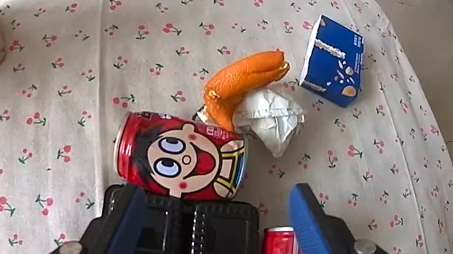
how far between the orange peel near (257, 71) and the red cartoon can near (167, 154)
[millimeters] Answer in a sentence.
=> The distance separating the orange peel near (257, 71) and the red cartoon can near (167, 154) is roughly 81 mm.
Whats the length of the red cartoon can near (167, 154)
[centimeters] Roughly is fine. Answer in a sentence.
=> The longest visible dimension of the red cartoon can near (167, 154) is 9 cm.
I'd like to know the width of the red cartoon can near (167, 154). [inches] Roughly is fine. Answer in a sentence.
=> Edge to edge, the red cartoon can near (167, 154) spans 2 in.
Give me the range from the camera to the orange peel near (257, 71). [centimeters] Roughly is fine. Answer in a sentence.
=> The orange peel near (257, 71) is at a depth of 20 cm.
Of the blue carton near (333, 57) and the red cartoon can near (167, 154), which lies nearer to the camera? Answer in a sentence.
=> Of the blue carton near (333, 57) and the red cartoon can near (167, 154), the lower depth value goes to the red cartoon can.
